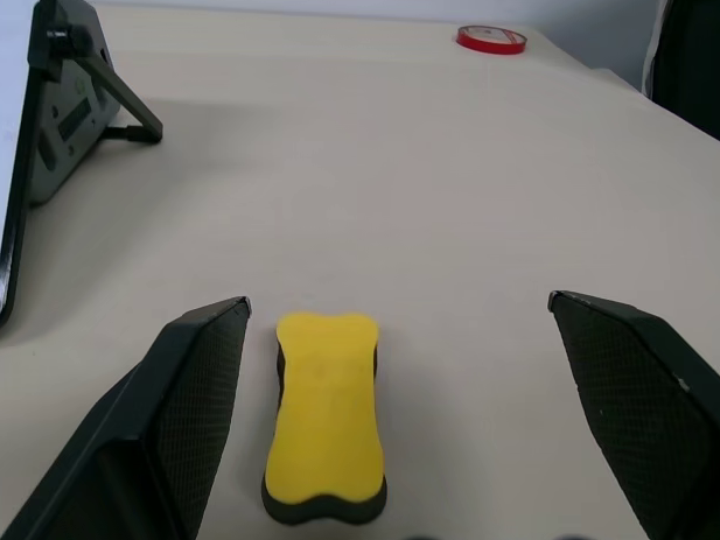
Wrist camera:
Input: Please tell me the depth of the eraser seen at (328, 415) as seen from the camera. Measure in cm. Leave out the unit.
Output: 14.3
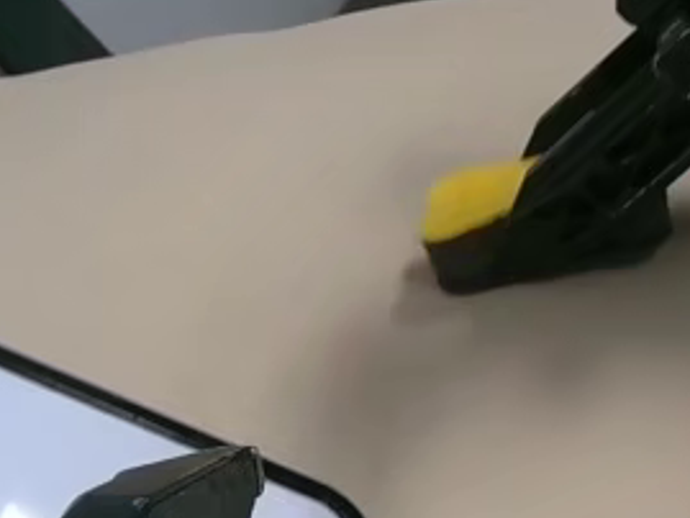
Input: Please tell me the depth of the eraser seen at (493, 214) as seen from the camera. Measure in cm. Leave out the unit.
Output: 27.9
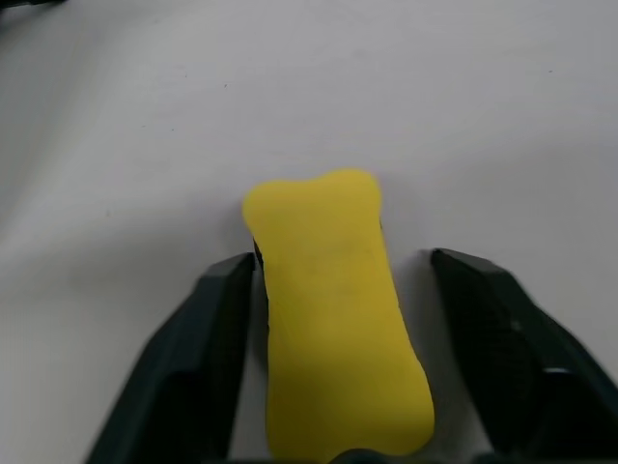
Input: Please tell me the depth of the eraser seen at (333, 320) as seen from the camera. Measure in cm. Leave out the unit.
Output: 8.6
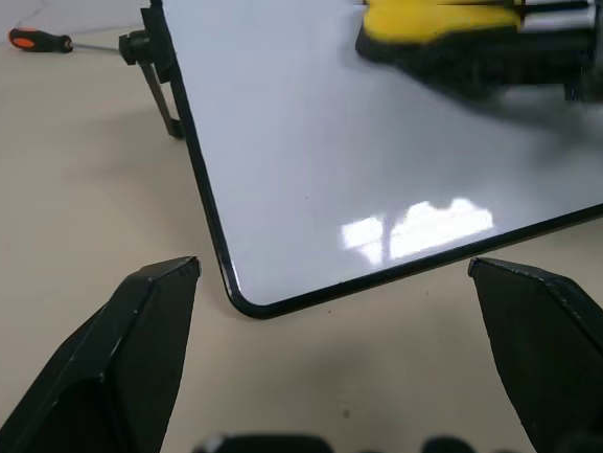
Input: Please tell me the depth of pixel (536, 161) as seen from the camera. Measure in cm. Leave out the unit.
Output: 19.1
